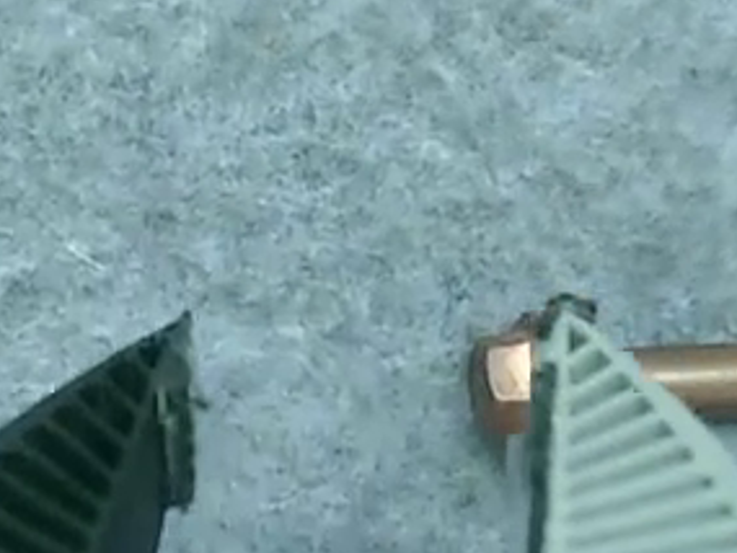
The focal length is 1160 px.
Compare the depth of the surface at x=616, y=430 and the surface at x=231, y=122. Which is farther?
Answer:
The surface at x=231, y=122
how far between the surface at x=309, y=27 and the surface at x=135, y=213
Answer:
3.6 centimetres
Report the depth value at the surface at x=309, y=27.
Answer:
15.8 centimetres
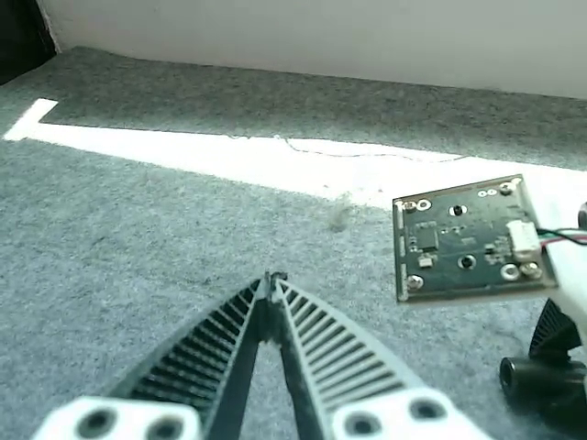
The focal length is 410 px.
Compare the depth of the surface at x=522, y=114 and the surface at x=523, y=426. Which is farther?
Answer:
The surface at x=522, y=114
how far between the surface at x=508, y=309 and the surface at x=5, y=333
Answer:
28.6 centimetres
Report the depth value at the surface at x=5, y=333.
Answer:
23.7 centimetres
